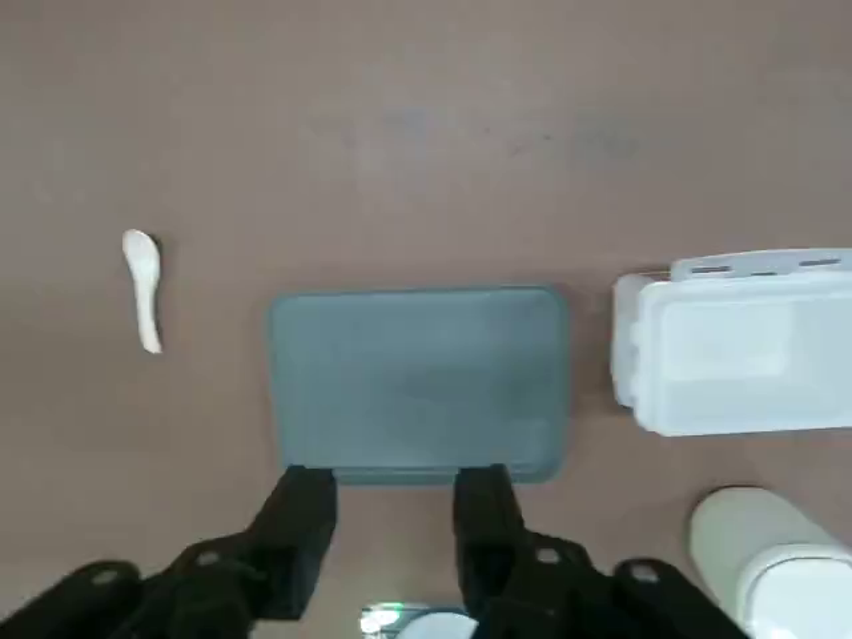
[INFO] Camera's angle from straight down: 13°
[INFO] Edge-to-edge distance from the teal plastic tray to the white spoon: 134 millimetres
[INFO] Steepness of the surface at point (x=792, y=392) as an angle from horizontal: 87°
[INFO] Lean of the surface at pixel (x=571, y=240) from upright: 90°
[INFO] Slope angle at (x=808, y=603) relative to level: 4°
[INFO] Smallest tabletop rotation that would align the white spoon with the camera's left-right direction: 89°
